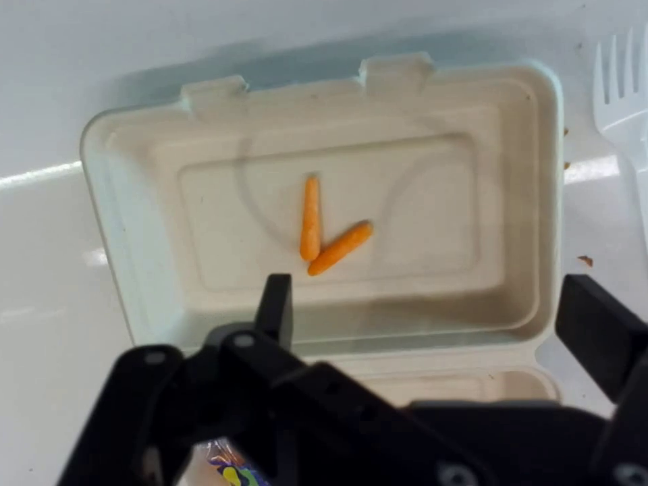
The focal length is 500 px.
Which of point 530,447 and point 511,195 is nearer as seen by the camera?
point 530,447

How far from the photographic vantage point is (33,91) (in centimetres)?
27.0

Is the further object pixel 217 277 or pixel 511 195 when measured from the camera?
pixel 217 277

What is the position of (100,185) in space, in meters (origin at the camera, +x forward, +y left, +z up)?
(0.251, 0.112, 0.029)

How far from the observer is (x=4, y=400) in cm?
35.7

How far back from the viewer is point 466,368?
0.263 m

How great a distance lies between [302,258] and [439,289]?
0.081 m

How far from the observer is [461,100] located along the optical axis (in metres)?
0.243

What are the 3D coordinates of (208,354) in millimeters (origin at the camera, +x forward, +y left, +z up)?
(118, 27, -26)

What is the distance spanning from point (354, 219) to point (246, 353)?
171mm

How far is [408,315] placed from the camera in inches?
11.29

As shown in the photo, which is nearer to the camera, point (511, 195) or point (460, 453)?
point (460, 453)

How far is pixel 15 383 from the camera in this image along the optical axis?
349 millimetres

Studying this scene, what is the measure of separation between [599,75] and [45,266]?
329mm

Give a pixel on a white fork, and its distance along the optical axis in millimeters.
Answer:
(644,176), 255 millimeters

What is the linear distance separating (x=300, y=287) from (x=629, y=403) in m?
0.215

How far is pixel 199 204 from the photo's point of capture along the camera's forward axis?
0.281m

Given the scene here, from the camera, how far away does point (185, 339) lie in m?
0.294
